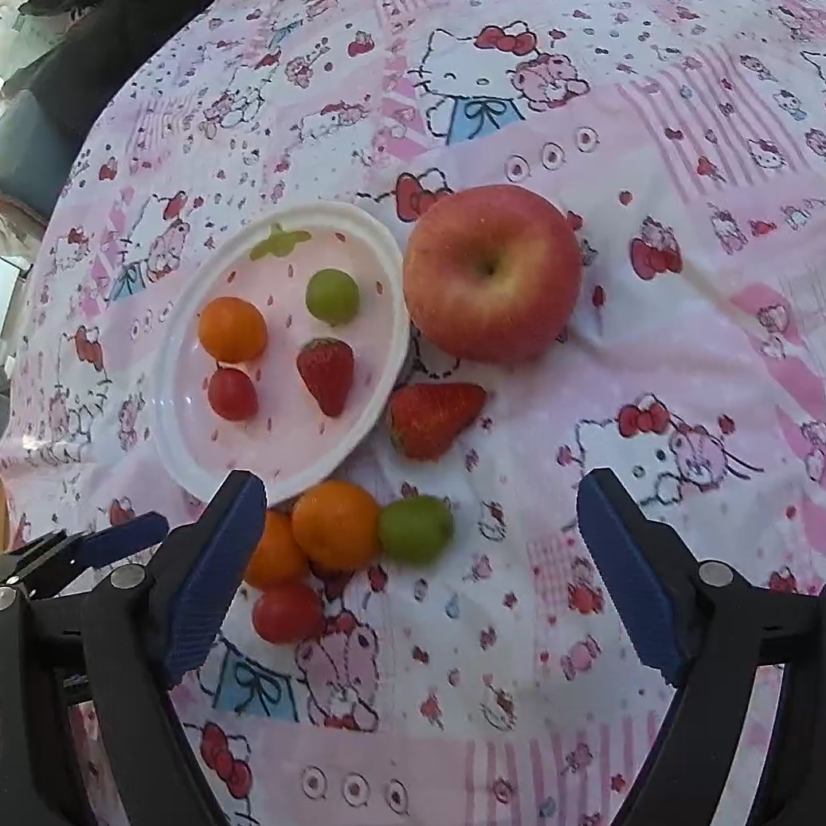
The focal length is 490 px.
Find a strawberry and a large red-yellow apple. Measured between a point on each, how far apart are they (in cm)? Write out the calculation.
Strawberry: at (424, 416), depth: about 21.2 cm
Large red-yellow apple: at (491, 257), depth: about 19.9 cm
Gap in the image plane: about 7.2 cm
Depth gap = 21.2 - 19.9 = 1.3 cm
Distance = sqrt(gap in the image plane^2 + depth gap^2) = sqrt(7.2^2 + 1.3^2) = 7.3 cm
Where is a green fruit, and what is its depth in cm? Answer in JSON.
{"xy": [416, 527], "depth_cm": 19.5}
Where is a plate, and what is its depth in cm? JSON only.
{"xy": [265, 264], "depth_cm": 32.9}
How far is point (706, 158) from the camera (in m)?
0.203
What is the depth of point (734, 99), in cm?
20.6
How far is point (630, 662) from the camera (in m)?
0.139
